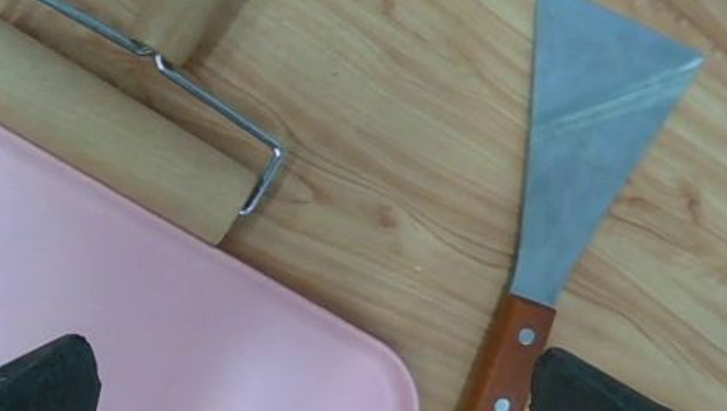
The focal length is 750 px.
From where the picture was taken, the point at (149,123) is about 26 cm away.
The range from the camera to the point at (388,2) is 30 cm.
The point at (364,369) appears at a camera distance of 30 cm.
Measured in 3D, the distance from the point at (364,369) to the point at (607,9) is 18 cm.
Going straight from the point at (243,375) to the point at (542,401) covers 18 cm.
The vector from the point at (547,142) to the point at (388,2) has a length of 9 cm.
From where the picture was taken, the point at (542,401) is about 13 cm away.
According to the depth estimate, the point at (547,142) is 32 cm from the camera.
